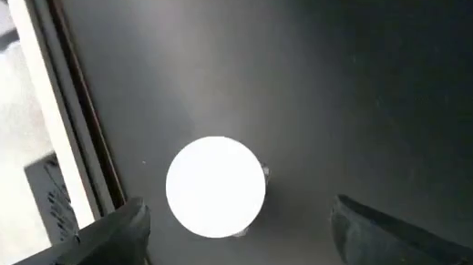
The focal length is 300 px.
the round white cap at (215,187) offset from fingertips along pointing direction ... 1 inch
